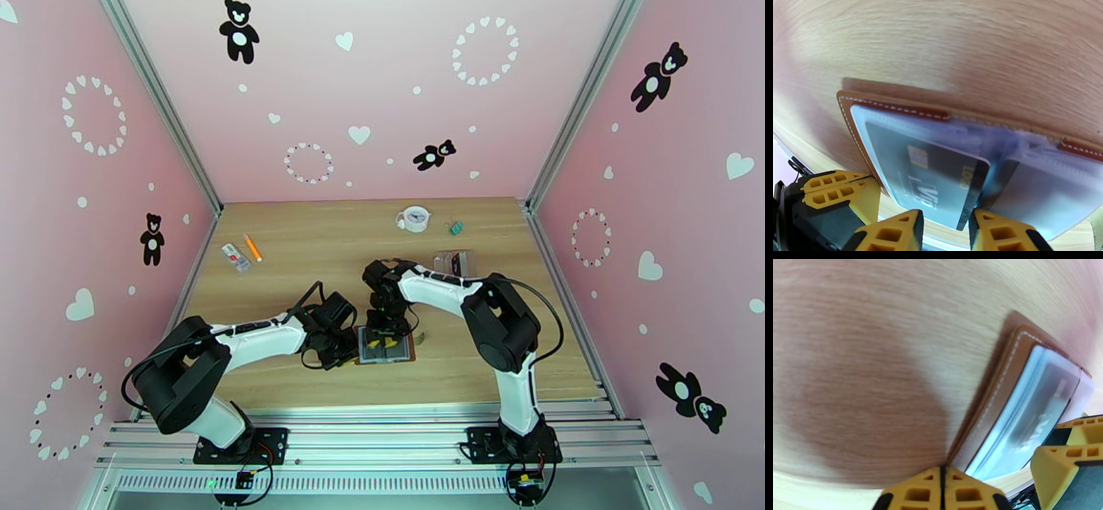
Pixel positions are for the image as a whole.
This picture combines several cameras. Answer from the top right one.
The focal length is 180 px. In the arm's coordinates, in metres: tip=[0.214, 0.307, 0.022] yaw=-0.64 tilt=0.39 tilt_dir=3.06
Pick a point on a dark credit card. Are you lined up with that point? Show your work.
Dark credit card: at (929, 173)
Going straight down, the gripper lands at: (950, 208)
Error right in the image: about -0.010 m
Error up in the image: about 0.030 m
Image right, in the arm's axes = (cos(yaw), sin(yaw)) = (cos(-0.64), sin(-0.64)) = (0.802, -0.597)
Image up, in the arm's axes = (-sin(yaw), cos(yaw)) = (0.597, 0.802)
Move = error right * image right + error up * image up = -0.010 * (0.802, -0.597) + 0.030 * (0.597, 0.802) = (0.010, 0.030) m
Target = tip + move = (0.214, 0.307) + (0.010, 0.030) = (0.224, 0.337) m
Distance to move = sqrt(0.010^2 + 0.030^2) = 0.032 m
Lined up (within 0.02 m)? 0.032 >= 0.02, so no
